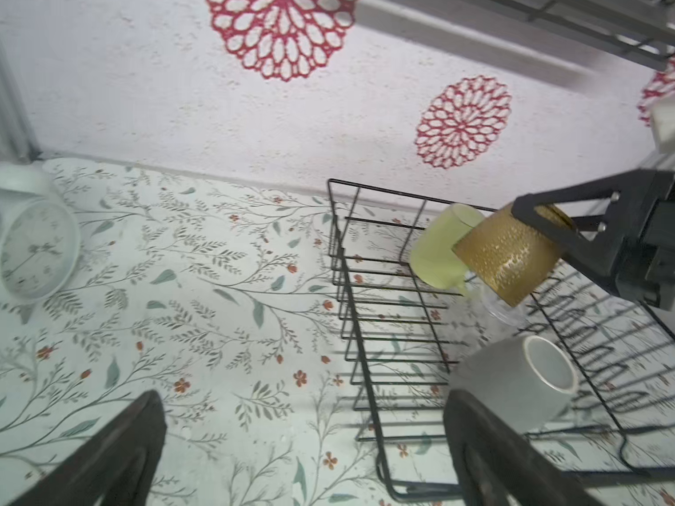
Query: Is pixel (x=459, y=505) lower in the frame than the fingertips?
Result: Yes.
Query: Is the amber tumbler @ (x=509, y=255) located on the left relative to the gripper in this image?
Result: no
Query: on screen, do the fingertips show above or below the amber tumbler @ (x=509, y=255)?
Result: The fingertips appear below the amber tumbler @ (x=509, y=255) in the image.
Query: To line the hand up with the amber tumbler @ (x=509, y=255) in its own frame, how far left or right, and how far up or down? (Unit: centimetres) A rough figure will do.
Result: Move 16 centimetres right and 3 centimetres down.
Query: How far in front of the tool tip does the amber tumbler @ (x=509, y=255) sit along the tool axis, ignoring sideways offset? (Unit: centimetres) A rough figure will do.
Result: Still 14 centimetres.
